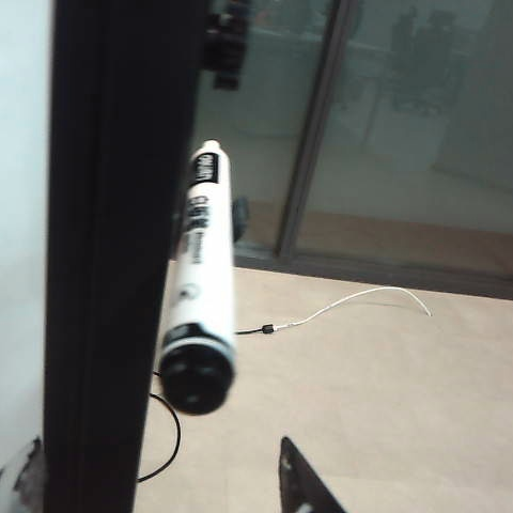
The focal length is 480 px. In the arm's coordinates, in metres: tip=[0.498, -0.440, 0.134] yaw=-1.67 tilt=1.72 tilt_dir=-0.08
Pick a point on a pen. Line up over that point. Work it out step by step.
Pen: at (204, 289)
Where the gripper would land: (164, 444)
Offset right in the image ≈ 0.003 m
Offset up in the image ≈ 0.016 m
Image right, in the arm's axes = (cos(yaw), sin(yaw)) = (cos(-1.67), sin(-1.67)) = (-0.099, -0.995)
Image up, in the arm's axes = (-sin(yaw), cos(yaw)) = (0.995, -0.099)
Move = offset right × image right + offset up × image up = 0.003 × (-0.099, -0.995) + 0.016 × (0.995, -0.099) = (0.016, -0.005) m
Target = tip + move = (0.498, -0.440) + (0.016, -0.005) = (0.514, -0.445) m
Length of the move = √(0.016² + (-0.005)²) = 0.017 m
Already lined up (within 0.02 m)? 0.017 < 0.02, so yes
